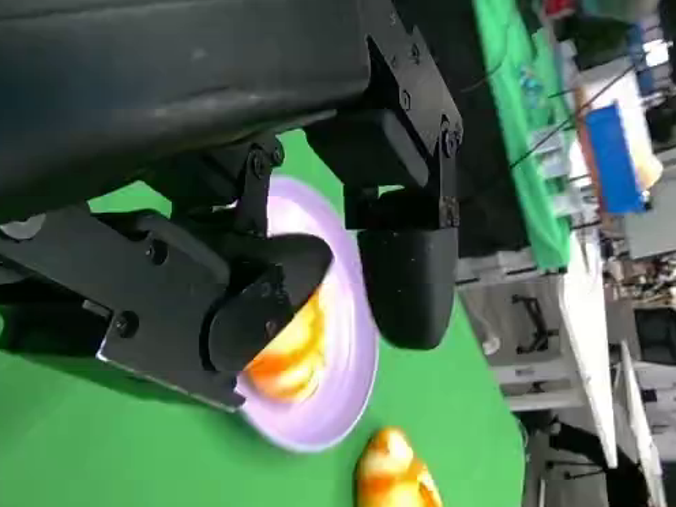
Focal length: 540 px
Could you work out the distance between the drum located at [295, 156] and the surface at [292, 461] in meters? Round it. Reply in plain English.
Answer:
The camera can't see the drum from here.
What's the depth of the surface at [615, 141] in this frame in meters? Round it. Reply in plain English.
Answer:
Close to 1.04 metres.
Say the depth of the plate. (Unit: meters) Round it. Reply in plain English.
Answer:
The plate sits about 0.43 metres away.
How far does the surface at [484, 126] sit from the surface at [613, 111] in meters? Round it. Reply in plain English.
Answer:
0.33 metres
